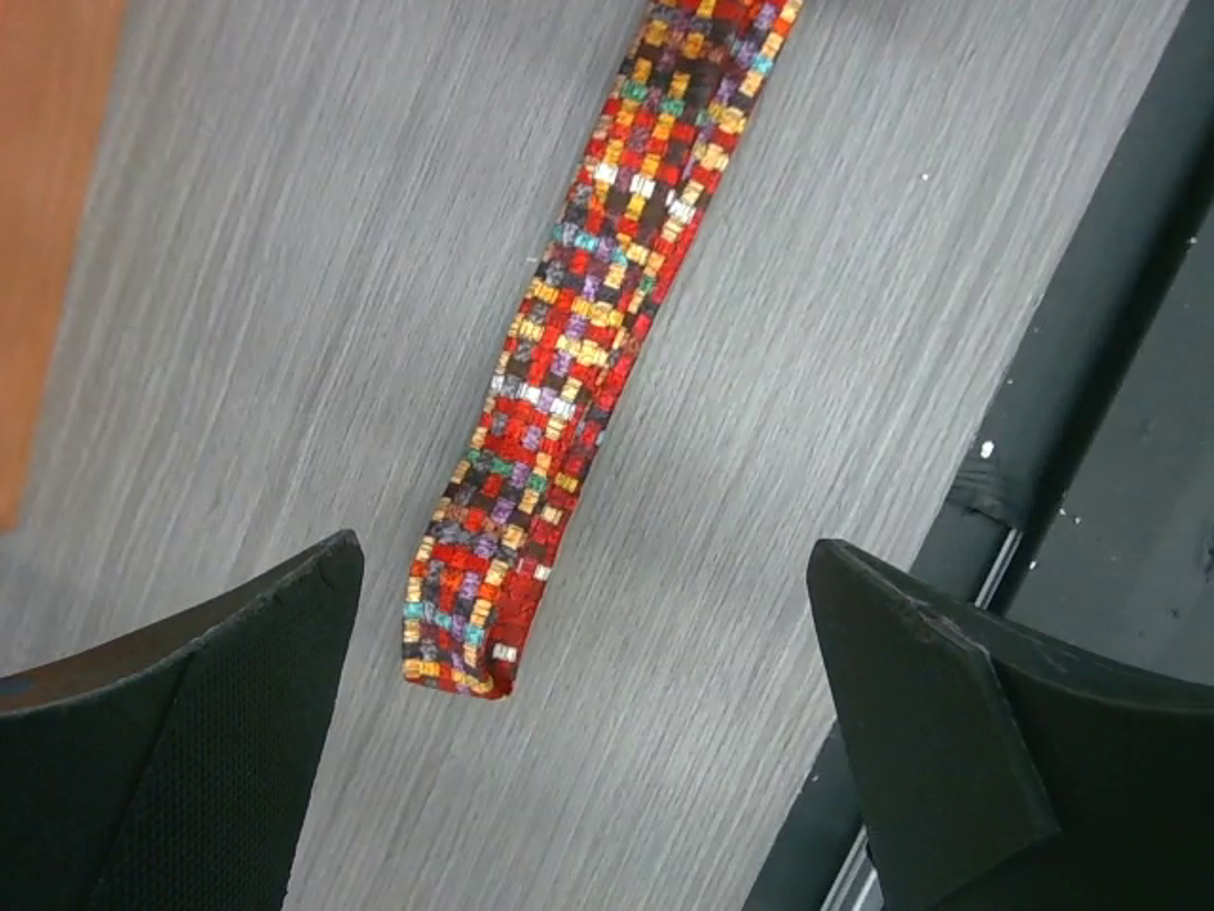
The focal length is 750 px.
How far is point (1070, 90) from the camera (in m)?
0.263
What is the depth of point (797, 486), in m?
0.274
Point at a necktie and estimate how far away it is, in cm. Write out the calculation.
Position in the image: (697, 65)
Edges: (521, 305), (636, 354)
Size in the image = √((636 - 521)² + (354 - 305)²) = 125 px
True size ≈ 4.4 cm
Depth = focal length · true size / size in the image = 750 · 4.4 / 125 = 26.4 cm
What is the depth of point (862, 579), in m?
0.124
